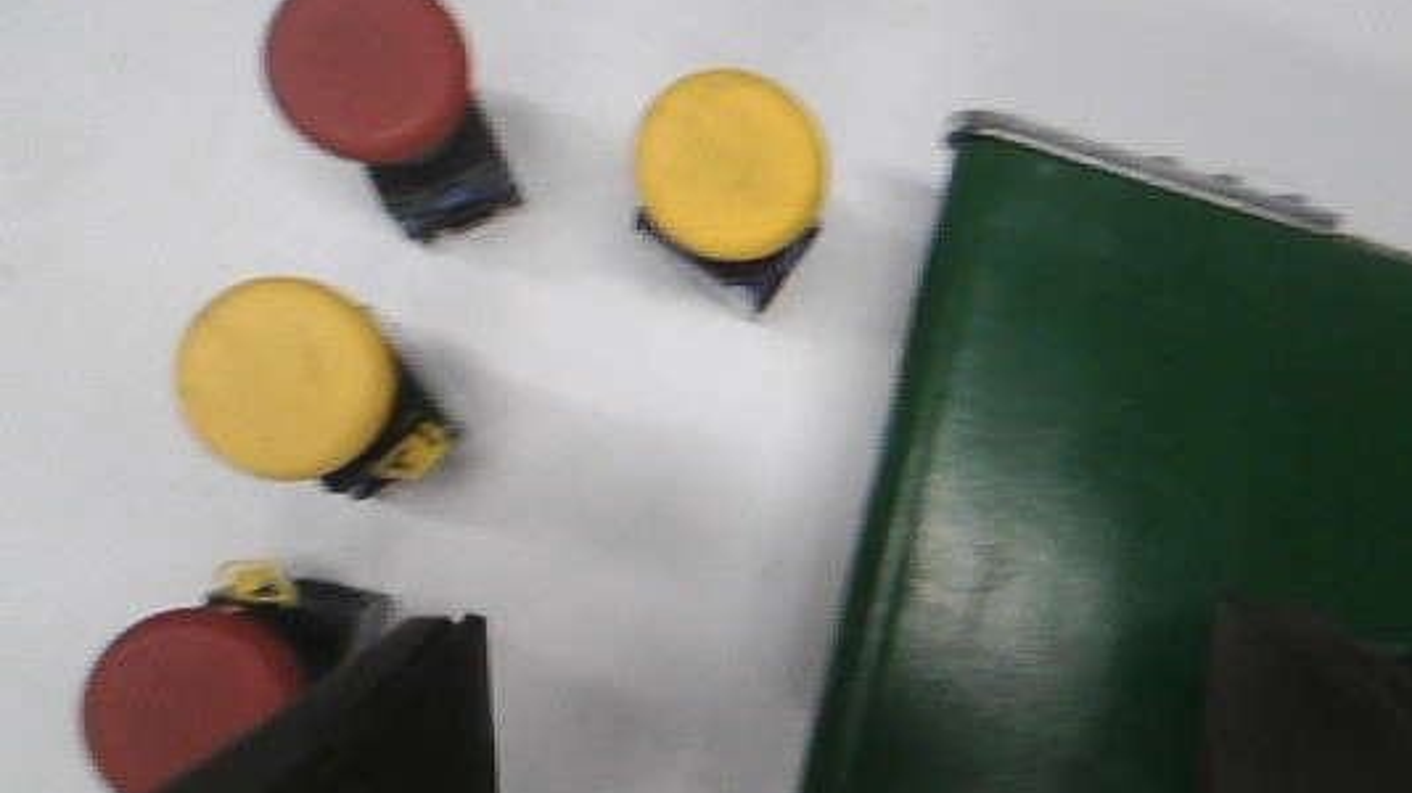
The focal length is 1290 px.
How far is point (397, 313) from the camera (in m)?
0.317
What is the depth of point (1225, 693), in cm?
11.4
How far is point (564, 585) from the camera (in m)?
0.314
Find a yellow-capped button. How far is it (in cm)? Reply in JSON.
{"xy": [731, 157], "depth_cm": 25.2}
